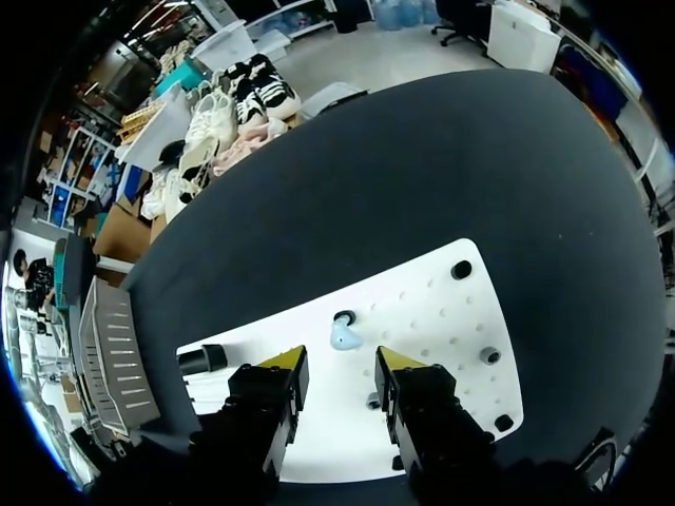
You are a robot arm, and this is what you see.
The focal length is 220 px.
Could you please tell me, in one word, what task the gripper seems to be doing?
Grasping

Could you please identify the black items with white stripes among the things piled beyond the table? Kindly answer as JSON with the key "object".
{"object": "shoes"}

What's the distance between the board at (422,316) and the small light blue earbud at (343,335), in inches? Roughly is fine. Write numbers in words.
Two inches

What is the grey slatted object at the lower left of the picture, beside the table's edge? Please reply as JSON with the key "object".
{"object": "plastic basket"}

